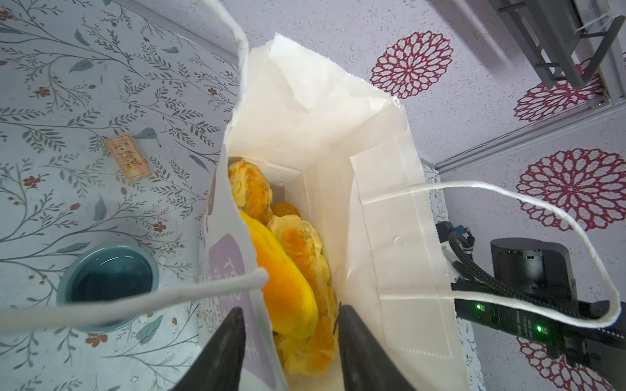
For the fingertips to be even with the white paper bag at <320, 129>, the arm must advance 14.7 centimetres.
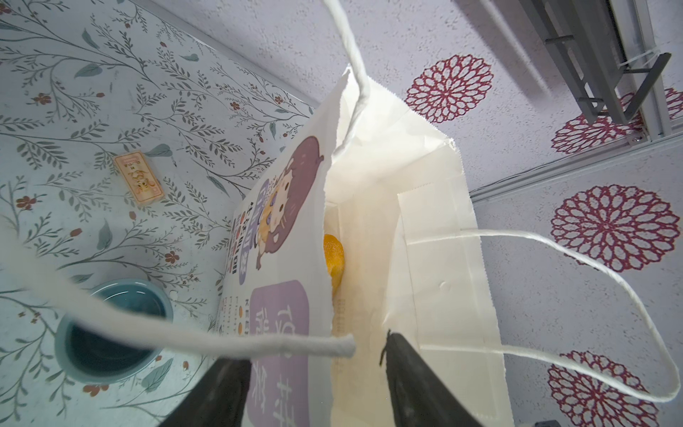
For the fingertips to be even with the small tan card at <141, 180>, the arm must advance 21.2 centimetres.
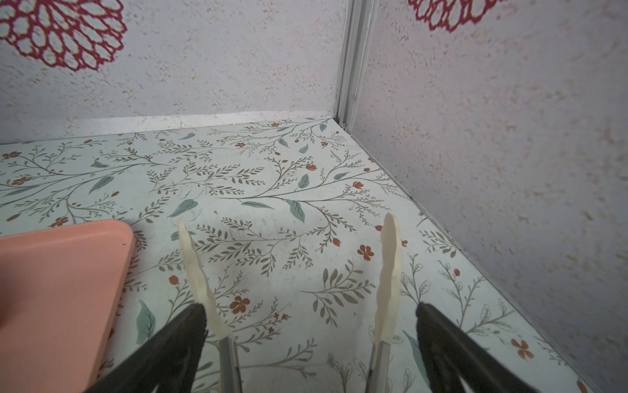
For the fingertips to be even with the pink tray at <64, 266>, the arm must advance 8.2 centimetres.
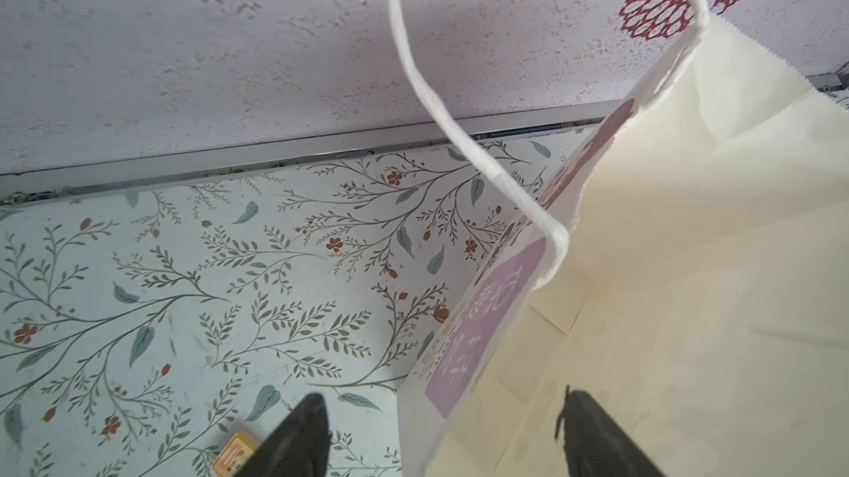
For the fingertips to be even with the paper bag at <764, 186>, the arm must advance 10.5 centimetres.
